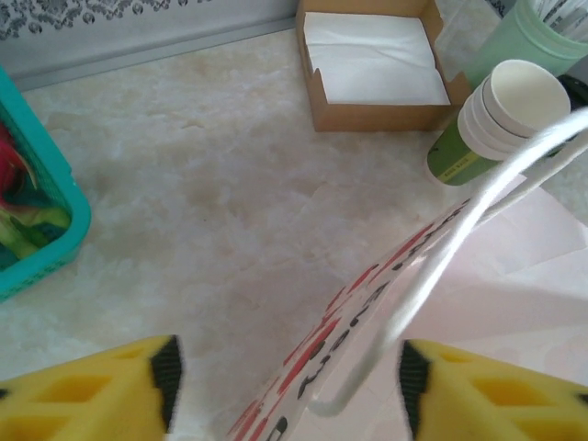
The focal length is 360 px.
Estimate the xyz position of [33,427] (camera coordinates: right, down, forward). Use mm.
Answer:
(-43, 34, 60)

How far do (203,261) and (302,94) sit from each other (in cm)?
27.2

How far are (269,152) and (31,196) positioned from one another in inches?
10.56

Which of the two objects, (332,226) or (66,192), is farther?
(332,226)

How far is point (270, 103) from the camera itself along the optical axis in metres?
0.491

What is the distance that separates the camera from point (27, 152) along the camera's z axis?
13.04 inches

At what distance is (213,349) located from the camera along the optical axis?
368 millimetres

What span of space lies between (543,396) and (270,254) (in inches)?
14.02

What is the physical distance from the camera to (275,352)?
37.7 centimetres

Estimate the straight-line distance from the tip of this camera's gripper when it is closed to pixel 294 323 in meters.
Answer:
0.307

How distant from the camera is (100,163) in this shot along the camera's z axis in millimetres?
418

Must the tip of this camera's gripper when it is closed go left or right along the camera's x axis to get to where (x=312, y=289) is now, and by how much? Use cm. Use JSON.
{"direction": "right", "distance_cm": 2.7}

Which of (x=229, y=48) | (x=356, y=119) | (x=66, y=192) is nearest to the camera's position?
(x=66, y=192)

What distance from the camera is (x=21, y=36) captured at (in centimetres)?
41.9

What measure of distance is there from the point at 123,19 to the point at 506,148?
48.2 centimetres

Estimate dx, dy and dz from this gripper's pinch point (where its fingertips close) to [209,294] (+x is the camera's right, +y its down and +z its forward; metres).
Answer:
(-0.085, 0.042, 0.293)

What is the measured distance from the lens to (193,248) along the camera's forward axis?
0.401 metres

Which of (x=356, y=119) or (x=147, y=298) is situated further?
(x=356, y=119)

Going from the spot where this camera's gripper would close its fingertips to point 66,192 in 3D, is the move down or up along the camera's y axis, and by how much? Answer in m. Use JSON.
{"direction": "up", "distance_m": 0.060}

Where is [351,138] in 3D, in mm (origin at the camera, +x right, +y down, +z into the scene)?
(87, -116, 493)

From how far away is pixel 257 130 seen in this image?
1.546 feet

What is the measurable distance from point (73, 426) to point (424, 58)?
0.613 meters

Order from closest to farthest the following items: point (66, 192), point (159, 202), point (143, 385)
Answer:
1. point (143, 385)
2. point (66, 192)
3. point (159, 202)

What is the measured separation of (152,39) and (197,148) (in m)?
0.186

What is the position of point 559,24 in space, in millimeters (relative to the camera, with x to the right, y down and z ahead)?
(321, -235, 423)

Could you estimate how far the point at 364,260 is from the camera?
432 mm

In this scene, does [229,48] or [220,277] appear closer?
[220,277]
